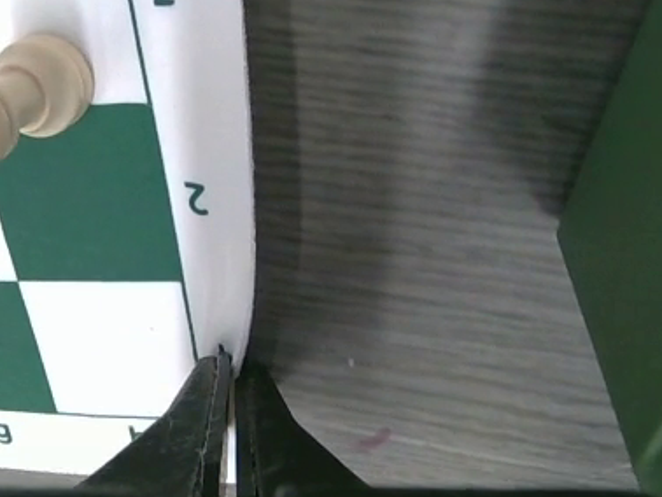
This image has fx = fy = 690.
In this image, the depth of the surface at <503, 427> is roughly 5.8 inches.
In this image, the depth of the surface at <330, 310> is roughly 5.4 inches.
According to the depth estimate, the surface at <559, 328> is 5.3 inches from the camera.
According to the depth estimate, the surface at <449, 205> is 5.0 inches from the camera.
